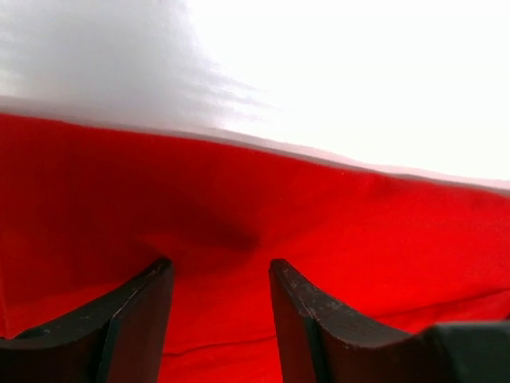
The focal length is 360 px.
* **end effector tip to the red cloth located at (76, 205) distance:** 0.060 meters.
